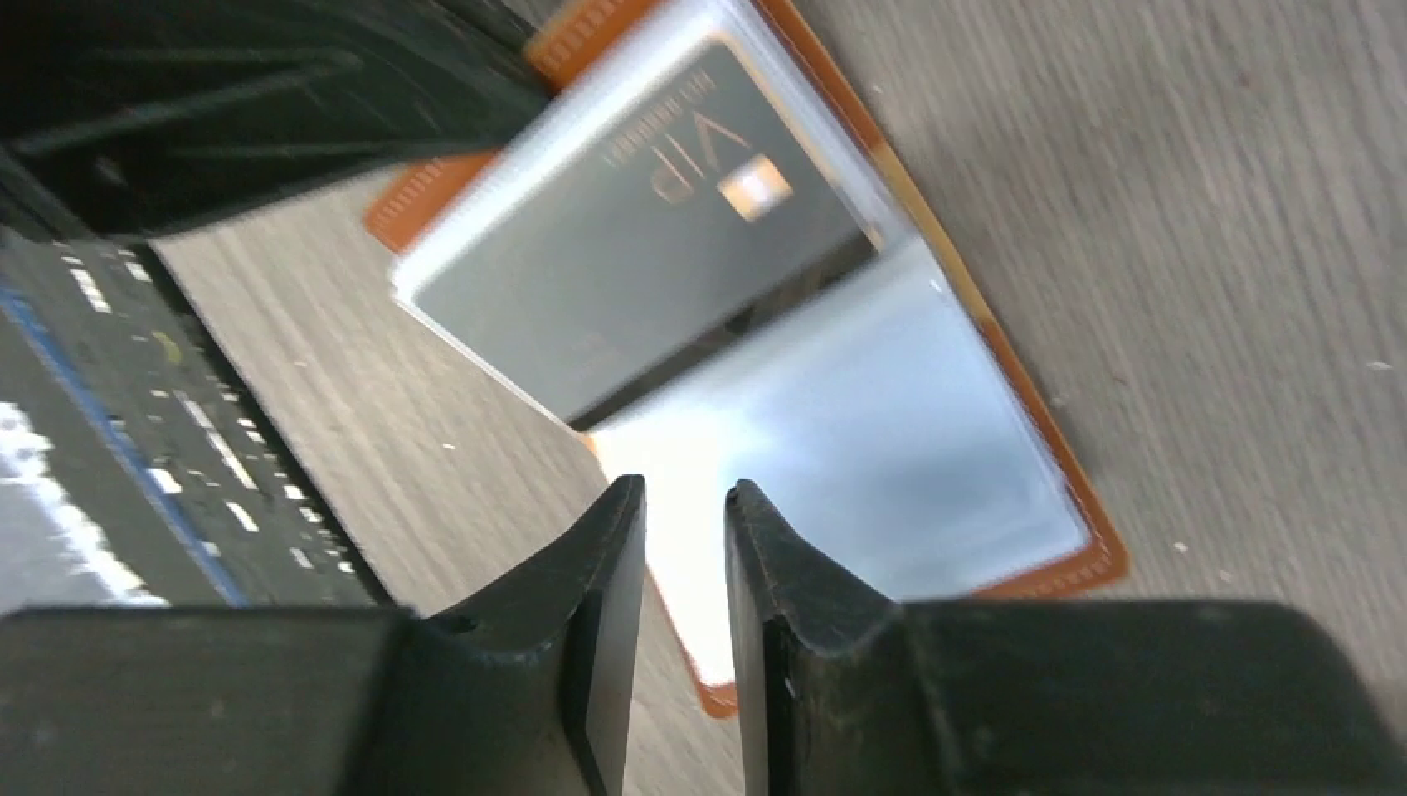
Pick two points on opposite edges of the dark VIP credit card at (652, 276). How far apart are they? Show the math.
Real size: about 4.7 cm
Opposite edges: (567, 167), (709, 350)
Apparent size = sqrt((709 - 567)^2 + (350 - 167)^2) = 232 px
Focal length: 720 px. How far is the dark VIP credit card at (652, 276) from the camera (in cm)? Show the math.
Depth = focal length * real size / apparent size = 720 * 4.7 / 232 = 14.6 cm
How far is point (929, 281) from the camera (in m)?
0.135
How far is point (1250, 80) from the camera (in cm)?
12.6
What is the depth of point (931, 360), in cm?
13.6
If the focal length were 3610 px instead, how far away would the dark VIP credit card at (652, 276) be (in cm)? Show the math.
Depth = focal length * real size / apparent size = 3610 * 4.7 / 232 = 73.1 cm
